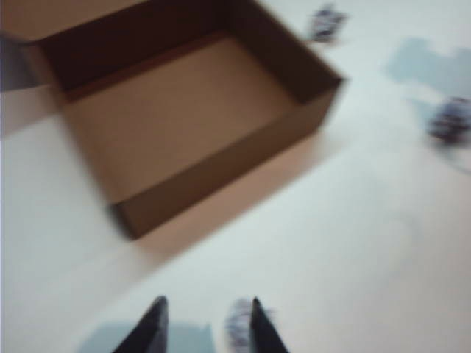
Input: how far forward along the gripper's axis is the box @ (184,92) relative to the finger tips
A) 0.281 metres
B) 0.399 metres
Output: A
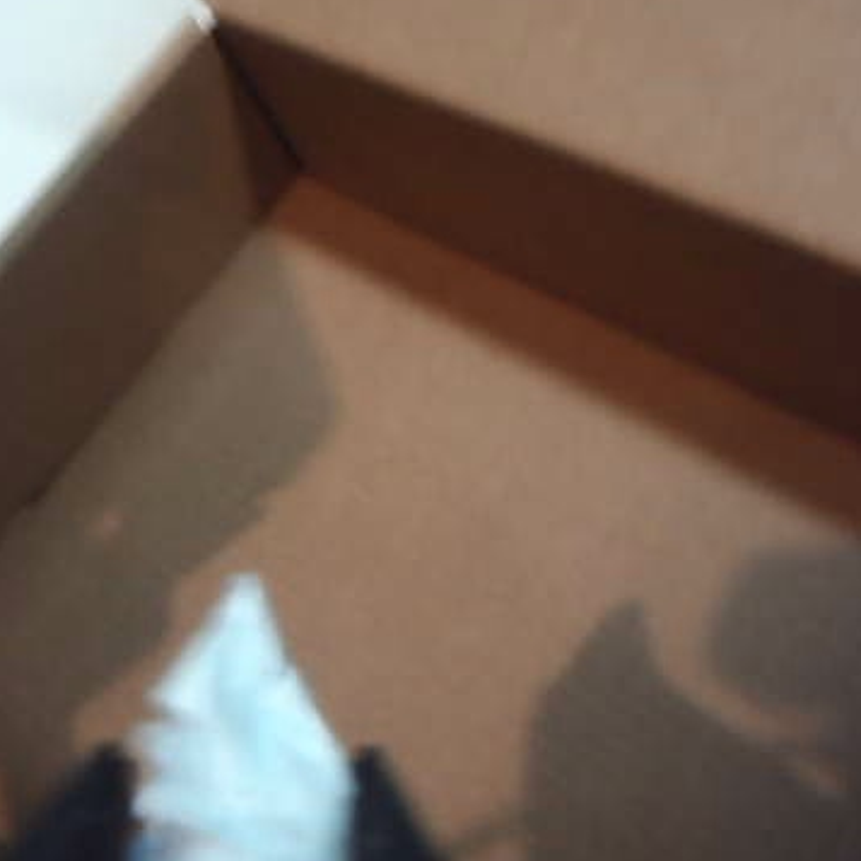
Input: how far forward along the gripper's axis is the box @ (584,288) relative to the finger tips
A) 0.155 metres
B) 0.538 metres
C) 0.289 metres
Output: A
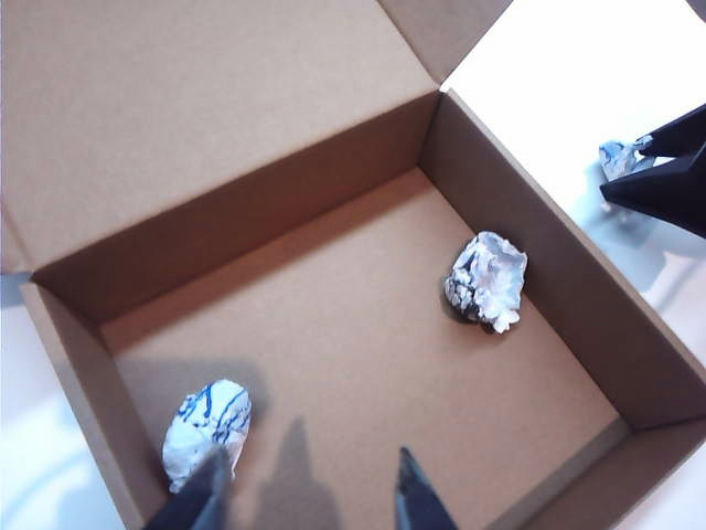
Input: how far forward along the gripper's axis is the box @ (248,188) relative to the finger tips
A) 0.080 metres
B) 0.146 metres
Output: B
